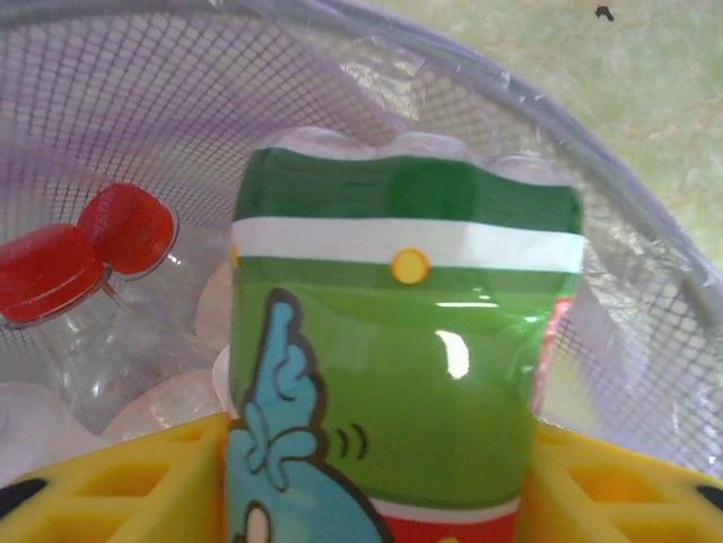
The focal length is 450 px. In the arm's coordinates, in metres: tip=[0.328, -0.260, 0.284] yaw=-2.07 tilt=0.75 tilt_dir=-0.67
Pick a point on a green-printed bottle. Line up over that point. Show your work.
Green-printed bottle: at (404, 276)
Going straight down, the gripper lands at: (366, 410)
Gap right in the image ≈ -0.002 m
Gap up in the image ≈ 0.020 m
Image right, in the arm's axes = (cos(yaw), sin(yaw)) = (cos(-2.07), sin(-2.07)) = (-0.479, -0.878)
Image up, in the arm's axes = (-sin(yaw), cos(yaw)) = (0.878, -0.479)
Move = gap right × image right + gap up × image up = -0.002 × (-0.479, -0.878) + 0.020 × (0.878, -0.479) = (0.019, -0.008) m
New position = tip + move = (0.328, -0.260) + (0.019, -0.008) = (0.347, -0.268) m
Distance to move = √(0.019² + (-0.008)²) = 0.021 m
Lined up before the move (within 0.02 m)? 0.021 ≥ 0.02, so no
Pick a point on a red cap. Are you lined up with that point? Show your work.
Red cap: at (51, 266)
Going straight down, the gripper lands at: (366, 410)
Gap right in the image ≈ -0.087 m
Gap up in the image ≈ 0.036 m
Image right, in the arm's axes = (cos(yaw), sin(yaw)) = (cos(-2.07), sin(-2.07)) = (-0.479, -0.878)
Image up, in the arm's axes = (-sin(yaw), cos(yaw)) = (0.878, -0.479)
Move = gap right × image right + gap up × image up = -0.087 × (-0.479, -0.878) + 0.036 × (0.878, -0.479) = (0.073, 0.059) m
New position = tip + move = (0.328, -0.260) + (0.073, 0.059) = (0.401, -0.201) m
Distance to move = √(0.073² + 0.059²) = 0.094 m
Lined up (within 0.02 m)? 0.094 ≥ 0.02, so no
